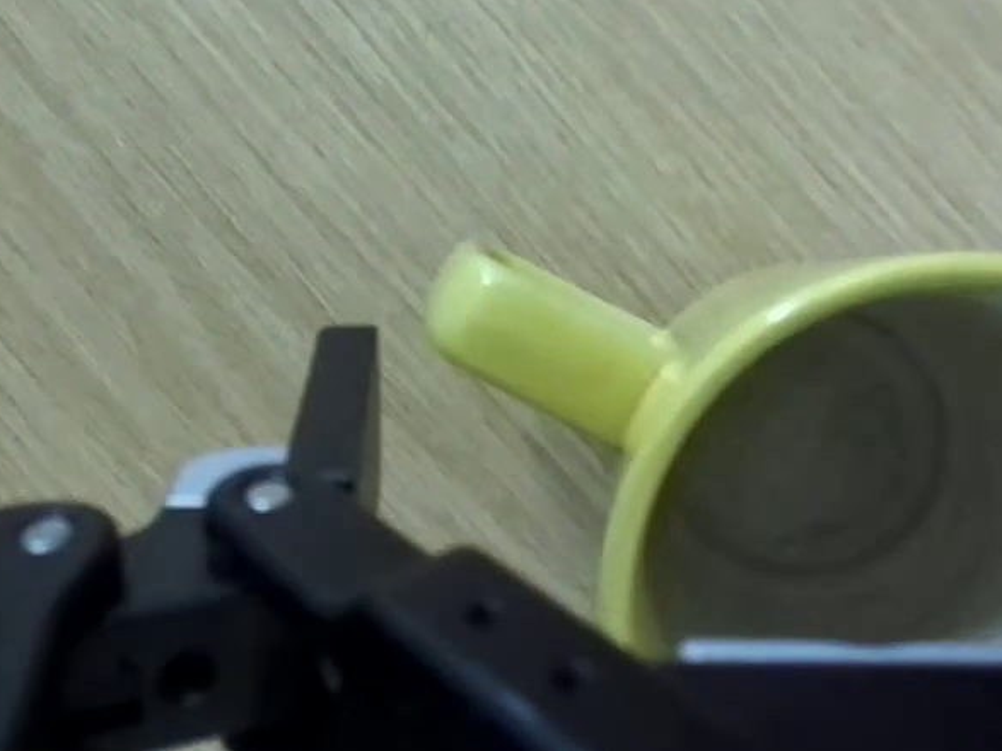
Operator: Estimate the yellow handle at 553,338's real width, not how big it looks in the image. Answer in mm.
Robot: 18 mm
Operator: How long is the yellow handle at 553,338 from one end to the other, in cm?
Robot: 3.3 cm
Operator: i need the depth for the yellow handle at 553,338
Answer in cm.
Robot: 17.5 cm
